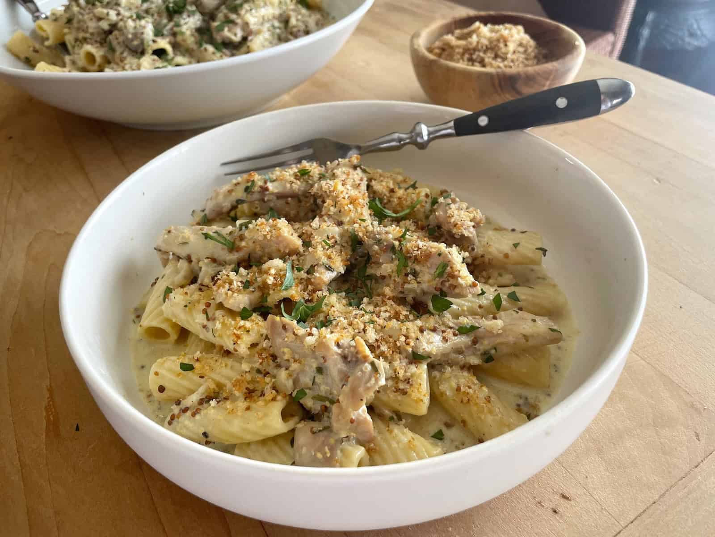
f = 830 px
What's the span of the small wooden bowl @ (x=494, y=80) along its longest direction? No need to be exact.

4 inches.

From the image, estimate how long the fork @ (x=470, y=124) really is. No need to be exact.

7 inches.

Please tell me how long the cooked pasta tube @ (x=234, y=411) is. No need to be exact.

2 inches.

